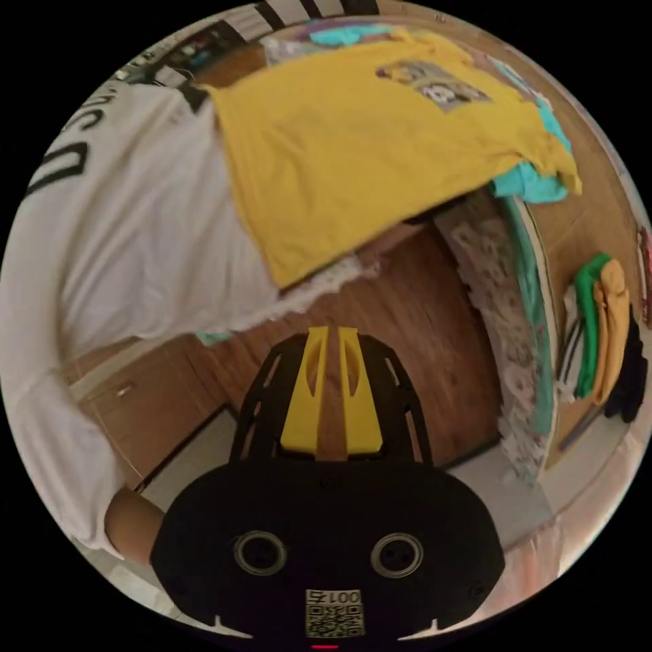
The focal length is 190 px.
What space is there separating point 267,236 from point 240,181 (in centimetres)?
6.5

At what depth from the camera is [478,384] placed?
2.551 ft

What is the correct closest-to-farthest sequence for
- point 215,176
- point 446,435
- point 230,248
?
point 215,176, point 230,248, point 446,435

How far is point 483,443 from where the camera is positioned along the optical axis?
0.894 meters

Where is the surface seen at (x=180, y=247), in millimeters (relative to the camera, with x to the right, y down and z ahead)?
(-127, -71, 124)

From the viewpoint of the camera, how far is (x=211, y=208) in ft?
0.425

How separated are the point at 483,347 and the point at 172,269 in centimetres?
105.3

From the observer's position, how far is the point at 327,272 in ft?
1.040

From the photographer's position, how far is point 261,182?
14.9 centimetres

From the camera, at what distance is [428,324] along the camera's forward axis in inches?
29.16

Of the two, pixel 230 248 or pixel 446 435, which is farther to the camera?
pixel 446 435

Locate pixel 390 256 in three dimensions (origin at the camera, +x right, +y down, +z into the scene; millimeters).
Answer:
(237, -291, 685)

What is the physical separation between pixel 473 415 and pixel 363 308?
0.904 m

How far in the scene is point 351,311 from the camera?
31.11 inches

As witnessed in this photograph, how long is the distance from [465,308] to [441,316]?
12.0cm

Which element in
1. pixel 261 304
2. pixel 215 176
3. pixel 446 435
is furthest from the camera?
pixel 446 435

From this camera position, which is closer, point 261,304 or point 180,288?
point 180,288

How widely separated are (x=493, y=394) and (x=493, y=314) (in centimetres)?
69.2

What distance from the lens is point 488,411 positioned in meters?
0.815

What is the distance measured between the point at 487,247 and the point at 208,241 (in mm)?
524

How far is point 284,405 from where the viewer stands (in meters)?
0.071

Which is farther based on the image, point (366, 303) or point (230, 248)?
point (366, 303)

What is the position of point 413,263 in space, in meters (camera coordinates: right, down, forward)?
(0.329, -0.264, 0.675)
